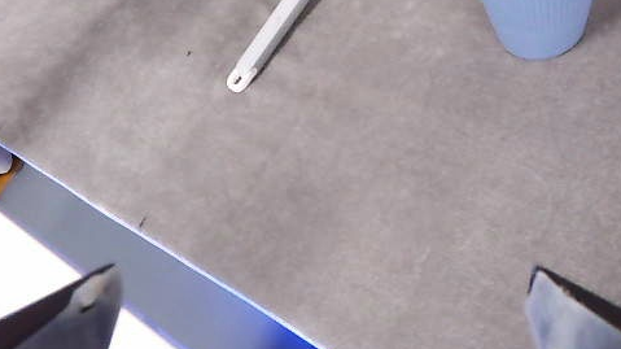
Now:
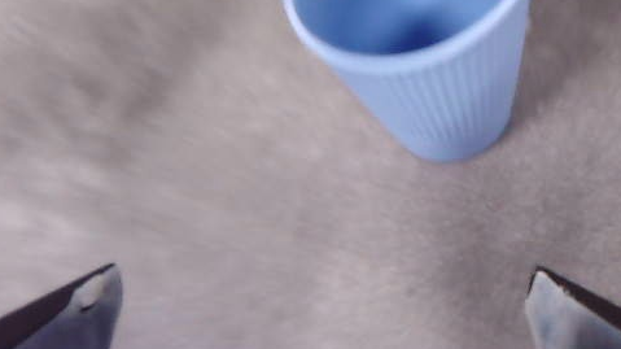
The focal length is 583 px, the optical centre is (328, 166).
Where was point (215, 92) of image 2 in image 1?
[368, 12]
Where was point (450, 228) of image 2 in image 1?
[534, 101]
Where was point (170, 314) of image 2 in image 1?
[334, 151]
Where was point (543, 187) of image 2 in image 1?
[602, 76]
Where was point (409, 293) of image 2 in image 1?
[502, 140]
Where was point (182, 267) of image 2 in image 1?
[342, 124]
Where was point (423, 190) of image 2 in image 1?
[517, 77]
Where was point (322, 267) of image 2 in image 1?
[442, 124]
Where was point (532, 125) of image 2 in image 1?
[599, 37]
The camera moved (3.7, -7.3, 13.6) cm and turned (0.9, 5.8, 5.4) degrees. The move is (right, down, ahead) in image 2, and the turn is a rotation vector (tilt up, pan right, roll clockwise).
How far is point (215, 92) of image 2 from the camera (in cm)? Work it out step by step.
In image 1: (368, 12)
Lens distortion: small
With the camera's turn undone = (368, 12) rotated by (-0.9, -5.8, -5.4) degrees = (295, 22)
Shift in x = 295 - 215 = 80 px
Pixels from centre = 295 - 328 = -33 px
Depth = (focal length * move right - pixels from centre * move ahead) / shift = (583 * 3.7 - (-33) * 13.6) / 80 = (2157.1 - (-448.8)) / 80 = 2605.9 / 80 = 32.6 cm
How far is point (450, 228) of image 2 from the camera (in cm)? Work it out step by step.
In image 1: (534, 101)
Lens distortion: small
With the camera's turn undone = (534, 101) rotated by (-0.9, -5.8, -5.4) degrees = (463, 96)
Shift in y = 96 - 228 = -132 px
Pixels from centre = 96 - 166 = -70 px
Depth = (focal length * move down - pixels from centre * move ahead) / shift = (583 * (-7.3) - (-70) * 13.6) / (-132) = (-4255.9 - (-952)) / (-132) = -3303.9 / (-132) = 25.0 cm
